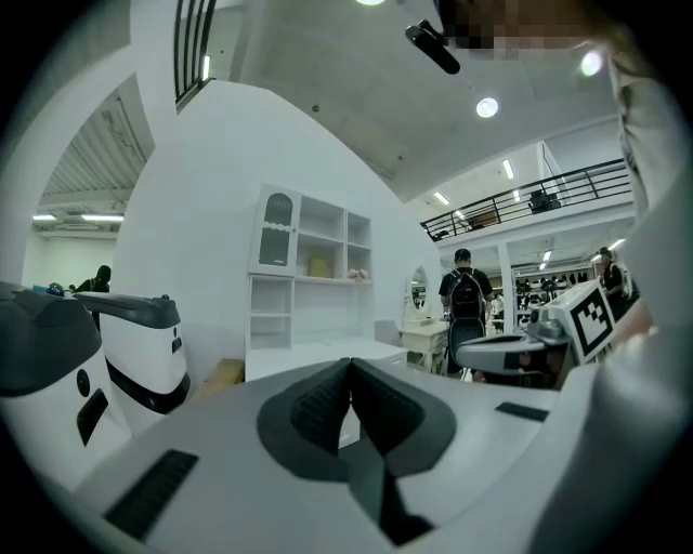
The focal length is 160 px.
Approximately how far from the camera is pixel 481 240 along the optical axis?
3.185 meters

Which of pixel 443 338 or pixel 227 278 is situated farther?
pixel 443 338

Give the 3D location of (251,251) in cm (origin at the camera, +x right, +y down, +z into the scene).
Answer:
(-58.0, -16.1, 90.3)

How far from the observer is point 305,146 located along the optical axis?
57.37 inches

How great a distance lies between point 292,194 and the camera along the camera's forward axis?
3.537 ft

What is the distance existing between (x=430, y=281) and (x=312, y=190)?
201.3cm

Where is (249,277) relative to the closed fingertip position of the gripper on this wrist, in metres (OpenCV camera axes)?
(-0.590, -0.056, 0.779)

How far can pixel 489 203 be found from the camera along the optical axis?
3.122m

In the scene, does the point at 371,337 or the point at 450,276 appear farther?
the point at 450,276

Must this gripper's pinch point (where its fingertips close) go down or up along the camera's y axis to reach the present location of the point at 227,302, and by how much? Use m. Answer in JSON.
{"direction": "down", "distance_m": 0.120}

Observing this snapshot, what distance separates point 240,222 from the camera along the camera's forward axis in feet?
3.593

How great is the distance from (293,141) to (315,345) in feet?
6.596

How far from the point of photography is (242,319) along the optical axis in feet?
3.409

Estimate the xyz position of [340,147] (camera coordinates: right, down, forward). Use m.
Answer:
(-0.087, -1.629, 1.721)

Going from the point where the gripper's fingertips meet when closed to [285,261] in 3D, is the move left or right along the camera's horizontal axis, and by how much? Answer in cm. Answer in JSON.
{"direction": "left", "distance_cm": 40.8}

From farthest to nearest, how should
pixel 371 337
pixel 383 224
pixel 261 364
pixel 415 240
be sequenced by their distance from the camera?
pixel 415 240
pixel 383 224
pixel 371 337
pixel 261 364

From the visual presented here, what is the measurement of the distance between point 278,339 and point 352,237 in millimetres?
1125

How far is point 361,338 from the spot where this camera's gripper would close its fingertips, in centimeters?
142.3

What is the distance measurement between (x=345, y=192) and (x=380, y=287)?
110.1cm

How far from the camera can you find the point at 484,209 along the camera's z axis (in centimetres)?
323.8

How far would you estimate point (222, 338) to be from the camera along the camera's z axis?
3.106 ft

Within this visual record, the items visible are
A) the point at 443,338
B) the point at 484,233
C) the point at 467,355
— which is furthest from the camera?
the point at 484,233

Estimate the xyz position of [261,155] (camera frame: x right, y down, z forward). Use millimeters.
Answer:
(-795, -1140, 1201)

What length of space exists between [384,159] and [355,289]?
4771 millimetres

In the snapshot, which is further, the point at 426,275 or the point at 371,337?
the point at 426,275

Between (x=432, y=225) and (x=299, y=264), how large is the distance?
4486 millimetres

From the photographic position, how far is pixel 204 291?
922 millimetres
